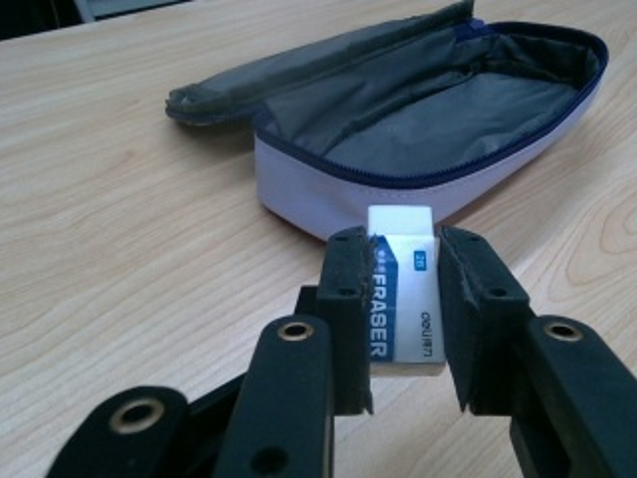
The spot at (212, 255) further away than the open pencil case at (436, 128)? (Y/N) Answer: N
In this picture, how far from the camera is the spot at (84, 230)? Round it. Answer: About 23 cm.
Find the distance between the spot at (206, 148) and the camera. Round it. Answer: Maybe 27 cm.
Does the camera see the spot at (464, 38) from a shorter distance than the spot at (156, 267)? (Y/N) Answer: N
Estimate the distance that separates the open pencil case at (436, 128) and the spot at (464, 38). Round it. Answer: Around 9 cm, point to point.
